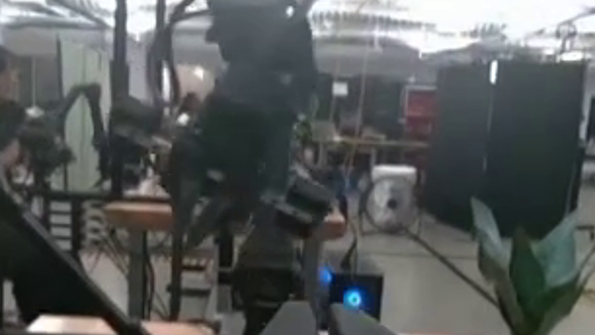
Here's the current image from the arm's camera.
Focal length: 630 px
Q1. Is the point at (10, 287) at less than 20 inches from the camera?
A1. No.

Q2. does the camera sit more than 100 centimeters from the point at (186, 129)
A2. No.

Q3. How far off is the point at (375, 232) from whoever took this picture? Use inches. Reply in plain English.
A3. From where the picture was taken, the point at (375, 232) is about 227.6 inches away.

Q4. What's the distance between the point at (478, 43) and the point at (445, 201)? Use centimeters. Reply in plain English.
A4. The estimated distance from the point at (445, 201) to the point at (478, 43) is 134.1 centimeters.

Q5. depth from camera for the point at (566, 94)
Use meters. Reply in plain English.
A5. The z-distance from the camera to the point at (566, 94) is 5.400 meters.

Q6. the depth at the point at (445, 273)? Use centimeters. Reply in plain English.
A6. The point at (445, 273) appears at a camera distance of 468.7 centimeters.

